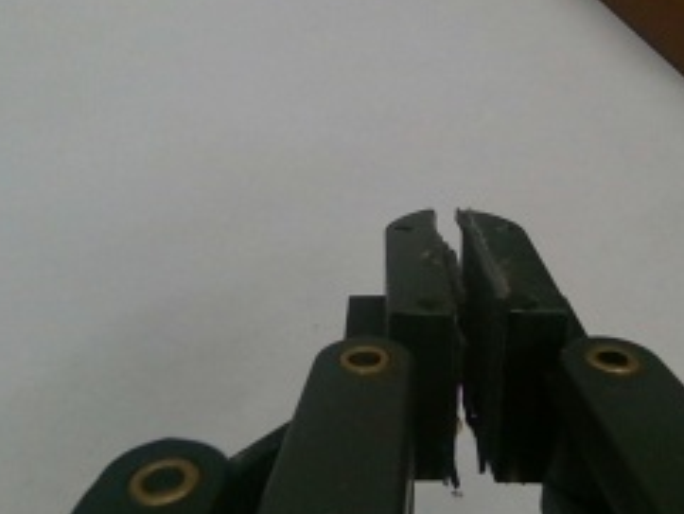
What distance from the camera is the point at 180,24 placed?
0.809 ft

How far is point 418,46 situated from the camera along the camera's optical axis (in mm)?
256

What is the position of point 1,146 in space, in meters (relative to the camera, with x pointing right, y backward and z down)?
(-0.107, -0.202, -0.035)

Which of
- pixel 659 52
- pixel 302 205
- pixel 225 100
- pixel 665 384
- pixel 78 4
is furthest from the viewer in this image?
pixel 659 52

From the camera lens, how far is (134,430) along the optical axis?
15.6 cm

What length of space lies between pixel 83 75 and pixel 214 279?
99 mm

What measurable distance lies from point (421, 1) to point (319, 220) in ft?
0.45

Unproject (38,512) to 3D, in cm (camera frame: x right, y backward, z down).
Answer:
(-6.8, -14.3, 5.8)

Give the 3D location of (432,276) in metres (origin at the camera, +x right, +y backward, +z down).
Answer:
(0.013, -0.090, 0.003)

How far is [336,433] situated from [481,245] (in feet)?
0.14

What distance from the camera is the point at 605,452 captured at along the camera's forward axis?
6.0cm

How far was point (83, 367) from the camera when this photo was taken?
0.16 meters

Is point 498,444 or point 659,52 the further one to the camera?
point 659,52

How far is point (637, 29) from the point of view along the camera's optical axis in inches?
11.08

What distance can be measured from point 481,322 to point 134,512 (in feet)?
0.17

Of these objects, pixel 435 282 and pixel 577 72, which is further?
pixel 577 72

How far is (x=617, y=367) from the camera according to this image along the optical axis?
71mm

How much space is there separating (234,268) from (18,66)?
0.11 m

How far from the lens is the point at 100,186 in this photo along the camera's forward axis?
0.20m

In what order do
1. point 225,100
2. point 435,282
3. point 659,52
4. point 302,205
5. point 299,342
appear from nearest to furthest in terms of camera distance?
point 435,282
point 299,342
point 302,205
point 225,100
point 659,52

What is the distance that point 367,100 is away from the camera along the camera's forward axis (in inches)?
9.19

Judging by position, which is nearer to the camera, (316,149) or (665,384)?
(665,384)

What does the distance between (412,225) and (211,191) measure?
10.6 centimetres
